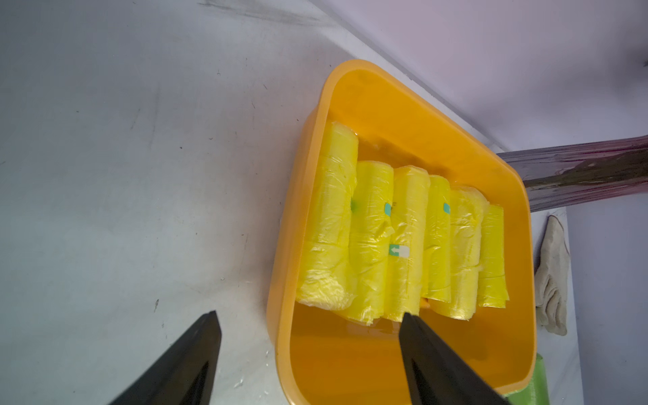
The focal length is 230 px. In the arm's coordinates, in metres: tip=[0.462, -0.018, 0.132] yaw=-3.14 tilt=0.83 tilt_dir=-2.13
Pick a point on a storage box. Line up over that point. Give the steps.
Storage box: pixel (350, 358)
Going straight down, the gripper lands at: (284, 308)
Error right in the picture ≈ 0.085 m
Error up in the picture ≈ -0.059 m
Picture right, in the arm's axes = (cos(yaw), sin(yaw)) = (cos(-3.14), sin(-3.14)) = (-1.000, -0.002)
Picture up, in the arm's axes = (-sin(yaw), cos(yaw)) = (0.002, -1.000)
Move = error right * picture right + error up * picture up = 0.085 * (-1.000, -0.002) + (-0.059) * (0.002, -1.000) = (-0.085, 0.059) m
New position = tip + move = (0.462, -0.018) + (-0.085, 0.059) = (0.377, 0.041) m
Length of the move = sqrt((-0.085)^2 + 0.059^2) = 0.103 m
Already lined up (within 0.02 m)? 0.103 >= 0.02, so no
